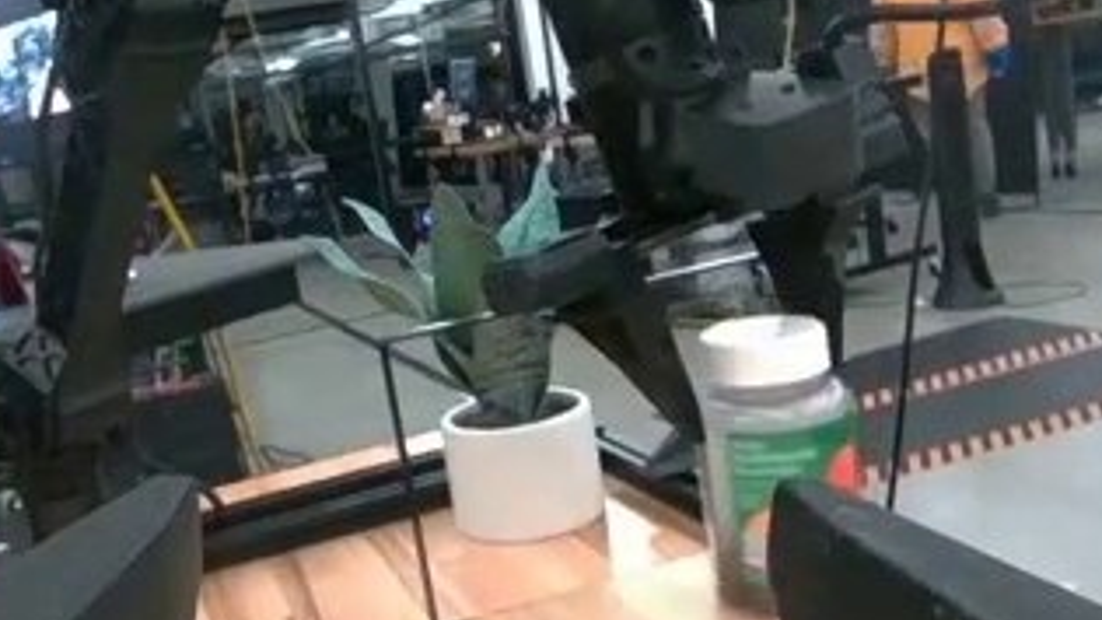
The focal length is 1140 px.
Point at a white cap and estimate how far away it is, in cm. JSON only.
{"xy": [767, 348], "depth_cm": 44.6}
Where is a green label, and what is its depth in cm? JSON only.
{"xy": [799, 453], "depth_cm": 44.1}
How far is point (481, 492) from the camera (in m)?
0.720
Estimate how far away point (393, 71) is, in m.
4.700
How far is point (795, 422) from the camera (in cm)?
44.1
